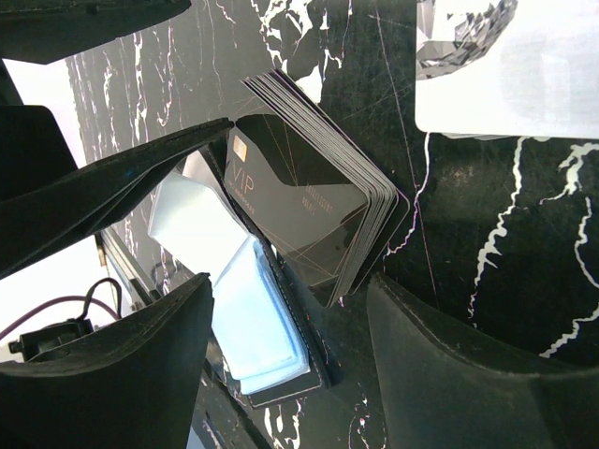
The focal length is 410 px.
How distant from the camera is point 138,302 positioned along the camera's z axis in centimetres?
54.3

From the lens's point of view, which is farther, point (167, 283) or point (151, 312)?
point (167, 283)

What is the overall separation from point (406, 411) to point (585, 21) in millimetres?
88

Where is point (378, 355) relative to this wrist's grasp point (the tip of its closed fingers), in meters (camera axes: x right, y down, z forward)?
(0.029, 0.022, -0.017)

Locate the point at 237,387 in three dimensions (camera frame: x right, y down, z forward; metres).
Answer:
(-0.048, 0.126, 0.311)

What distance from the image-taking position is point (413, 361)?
0.09m

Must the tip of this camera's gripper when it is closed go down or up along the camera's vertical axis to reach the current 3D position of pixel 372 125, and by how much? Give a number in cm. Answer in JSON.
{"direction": "up", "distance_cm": 5.3}

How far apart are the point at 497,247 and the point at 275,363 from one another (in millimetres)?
146

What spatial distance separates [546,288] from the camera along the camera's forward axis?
0.10 meters

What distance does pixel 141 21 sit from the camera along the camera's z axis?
0.528 ft

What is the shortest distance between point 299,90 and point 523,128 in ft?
0.33

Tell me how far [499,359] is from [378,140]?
0.271ft

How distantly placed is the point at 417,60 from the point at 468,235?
5.1cm

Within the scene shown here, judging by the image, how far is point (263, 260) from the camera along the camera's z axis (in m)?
0.21

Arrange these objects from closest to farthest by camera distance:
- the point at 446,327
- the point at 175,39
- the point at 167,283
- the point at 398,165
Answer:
the point at 446,327 < the point at 398,165 < the point at 175,39 < the point at 167,283

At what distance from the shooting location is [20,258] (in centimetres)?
12.4

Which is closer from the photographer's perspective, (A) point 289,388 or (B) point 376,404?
(B) point 376,404

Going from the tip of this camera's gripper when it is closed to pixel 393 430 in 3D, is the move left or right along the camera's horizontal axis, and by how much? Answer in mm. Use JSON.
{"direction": "right", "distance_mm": 30}

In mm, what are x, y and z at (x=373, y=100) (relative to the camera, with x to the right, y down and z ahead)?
(24, -40, 133)

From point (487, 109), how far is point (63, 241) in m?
0.15

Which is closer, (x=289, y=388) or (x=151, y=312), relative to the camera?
(x=151, y=312)

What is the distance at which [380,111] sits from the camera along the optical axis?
13.1 centimetres

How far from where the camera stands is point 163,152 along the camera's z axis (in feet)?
0.51

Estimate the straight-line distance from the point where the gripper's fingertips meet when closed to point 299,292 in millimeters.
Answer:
53

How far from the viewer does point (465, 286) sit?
121 mm

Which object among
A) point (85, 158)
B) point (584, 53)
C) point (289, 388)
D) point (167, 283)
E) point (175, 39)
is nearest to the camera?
point (584, 53)

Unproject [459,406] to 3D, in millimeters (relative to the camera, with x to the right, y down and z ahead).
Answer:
(27, 31, 68)
